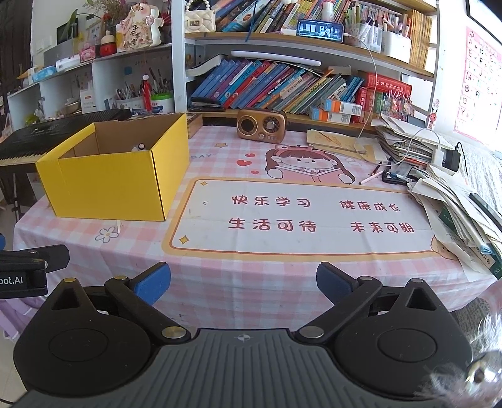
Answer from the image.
[INFO] measured depth of the printed desk mat at x=301, y=217: 0.377m.
[INFO] the brown retro radio at x=261, y=124 distance from lens: 0.619m.
[INFO] longest side of the brown retro radio at x=261, y=124: 0.141m.
